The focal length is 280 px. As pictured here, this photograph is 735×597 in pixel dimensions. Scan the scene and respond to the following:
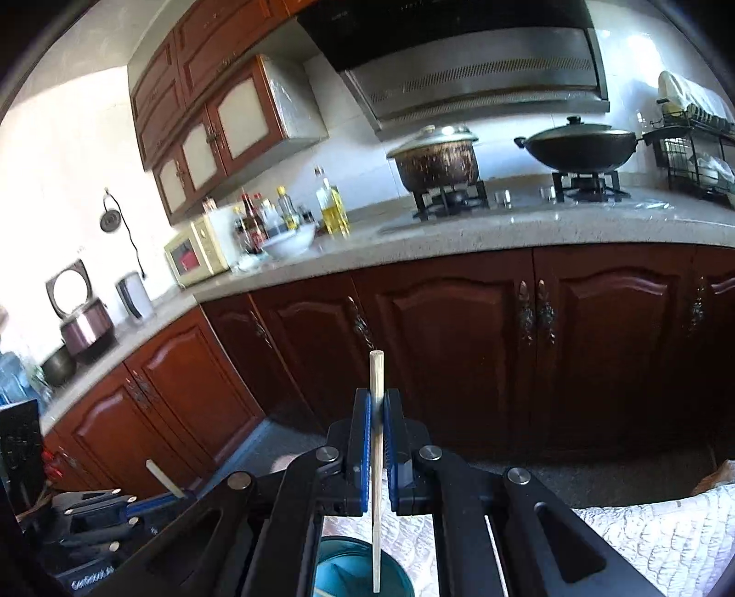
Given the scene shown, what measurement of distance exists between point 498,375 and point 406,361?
24.1 centimetres

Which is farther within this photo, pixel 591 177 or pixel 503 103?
pixel 503 103

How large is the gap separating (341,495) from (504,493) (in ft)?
0.146

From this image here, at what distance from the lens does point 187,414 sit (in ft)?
3.178

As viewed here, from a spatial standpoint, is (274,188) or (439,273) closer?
(439,273)

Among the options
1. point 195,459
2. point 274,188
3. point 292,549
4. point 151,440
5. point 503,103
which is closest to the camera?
point 292,549

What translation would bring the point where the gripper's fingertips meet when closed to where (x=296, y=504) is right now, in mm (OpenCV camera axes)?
(-19, 7, -71)

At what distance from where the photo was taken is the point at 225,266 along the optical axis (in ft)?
3.781

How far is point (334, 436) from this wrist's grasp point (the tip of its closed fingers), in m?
0.037

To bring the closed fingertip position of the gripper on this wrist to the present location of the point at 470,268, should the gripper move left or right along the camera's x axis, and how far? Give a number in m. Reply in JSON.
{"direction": "right", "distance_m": 0.195}

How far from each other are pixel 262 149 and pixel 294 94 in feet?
0.916

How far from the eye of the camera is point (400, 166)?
0.667 metres

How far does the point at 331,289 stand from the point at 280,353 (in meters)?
0.385

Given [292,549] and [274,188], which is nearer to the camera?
[292,549]

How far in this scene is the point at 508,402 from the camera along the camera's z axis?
65.7cm

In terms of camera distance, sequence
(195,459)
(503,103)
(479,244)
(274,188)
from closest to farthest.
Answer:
(479,244) → (503,103) → (195,459) → (274,188)

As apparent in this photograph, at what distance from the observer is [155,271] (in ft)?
4.167

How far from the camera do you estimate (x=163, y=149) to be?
1007 mm

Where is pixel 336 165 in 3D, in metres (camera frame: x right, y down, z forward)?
(-0.143, -0.688, 1.066)

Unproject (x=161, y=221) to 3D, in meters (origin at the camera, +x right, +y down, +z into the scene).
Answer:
(-1.251, -0.628, 1.275)

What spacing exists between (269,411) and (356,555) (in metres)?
1.201

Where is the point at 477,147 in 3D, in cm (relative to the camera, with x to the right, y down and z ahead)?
(38.0, -63.7, 80.9)

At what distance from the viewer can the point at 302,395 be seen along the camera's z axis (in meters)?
1.049

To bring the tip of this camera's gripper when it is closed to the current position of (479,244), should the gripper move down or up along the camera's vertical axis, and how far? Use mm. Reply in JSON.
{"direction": "up", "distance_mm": 186}

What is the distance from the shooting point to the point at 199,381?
3.390 ft

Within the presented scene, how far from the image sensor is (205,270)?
1.192 m

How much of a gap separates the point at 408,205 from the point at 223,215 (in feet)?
2.724
